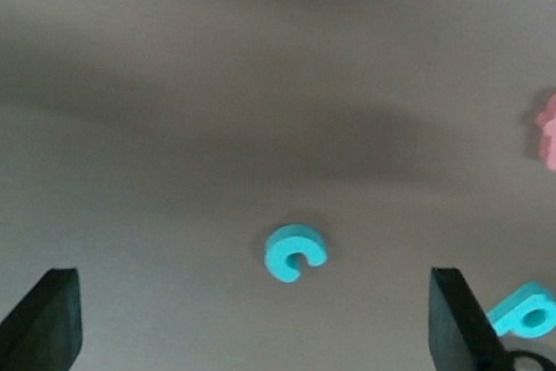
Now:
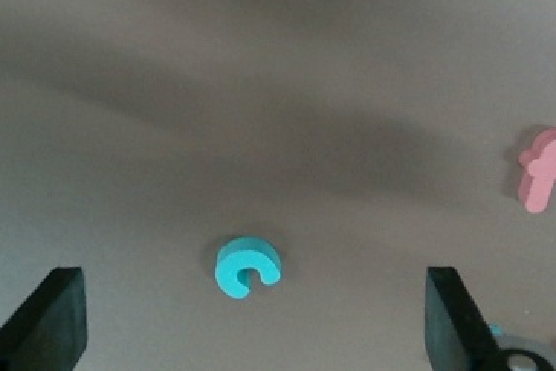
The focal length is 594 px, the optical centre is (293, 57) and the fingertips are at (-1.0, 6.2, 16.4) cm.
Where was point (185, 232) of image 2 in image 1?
[234, 225]
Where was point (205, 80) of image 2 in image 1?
[233, 80]
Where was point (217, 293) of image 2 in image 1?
[270, 279]
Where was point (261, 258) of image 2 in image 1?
[307, 243]
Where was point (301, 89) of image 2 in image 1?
[323, 81]
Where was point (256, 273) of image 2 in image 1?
[303, 257]
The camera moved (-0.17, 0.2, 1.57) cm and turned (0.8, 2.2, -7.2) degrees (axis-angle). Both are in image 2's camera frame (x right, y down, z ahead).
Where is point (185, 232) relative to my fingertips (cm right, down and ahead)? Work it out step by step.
Same point in image 1: (234, 225)
Lens distortion: small
Corrected for the turn = (234, 225) rotated by (-0.8, -2.2, 7.2) degrees = (189, 225)
Shift in y = 225 - 232 = -7 px, too small to triangulate
Estimated depth ≈ 22.8 cm
Right of the camera = (x - centre x) × depth / focal length = (185 - 293) × 22.8 / 594 = -4.1 cm
Down from the camera = (y - centre y) × depth / focal length = (232 - 57) × 22.8 / 594 = 6.7 cm
From the fingertips = (right, down, depth) - fingertips = (-4.1, 6.7, 22.8) - (-1.0, 6.2, 16.4) = (-3.1, 0.5, 6.4) cm
Between the fingers? no
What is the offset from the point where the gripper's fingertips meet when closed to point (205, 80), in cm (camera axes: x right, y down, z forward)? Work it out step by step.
Same point in image 1: (233, 80)
Lens distortion: small
Corrected for the turn = (233, 80) rotated by (-0.8, -2.2, 7.2) degrees = (207, 79)
Shift in x = 207 - 205 = 2 px, too small to triangulate
Estimated depth ≈ 20.3 cm
Right of the camera = (x - centre x) × depth / focal length = (205 - 293) × 20.3 / 594 = -3.0 cm
Down from the camera = (y - centre y) × depth / focal length = (80 - 57) × 20.3 / 594 = 0.8 cm
From the fingertips = (right, down, depth) - fingertips = (-3.0, 0.8, 20.3) - (-1.0, 6.2, 16.4) = (-2.0, -5.4, 3.9) cm
Between the fingers? no
